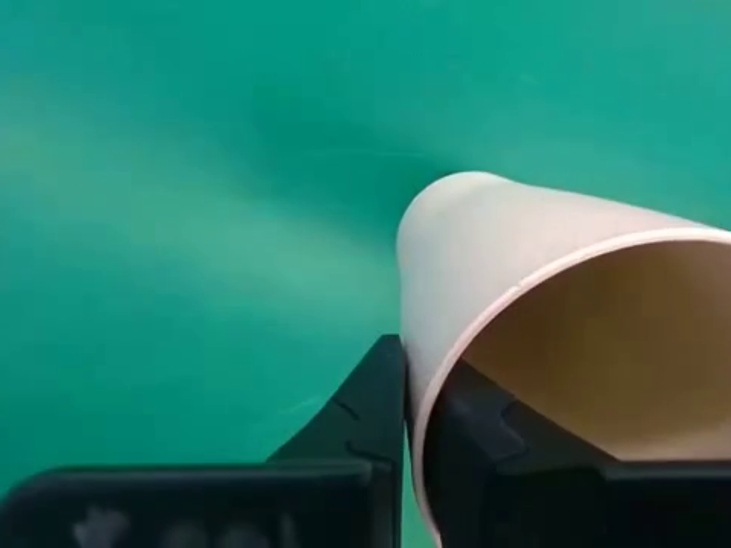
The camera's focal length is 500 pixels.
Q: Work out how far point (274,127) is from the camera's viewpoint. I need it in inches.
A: About 9.7 inches
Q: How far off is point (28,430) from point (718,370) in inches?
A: About 13.0 inches
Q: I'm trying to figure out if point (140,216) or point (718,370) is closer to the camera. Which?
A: Point (718,370)
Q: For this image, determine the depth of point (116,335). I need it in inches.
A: About 10.7 inches
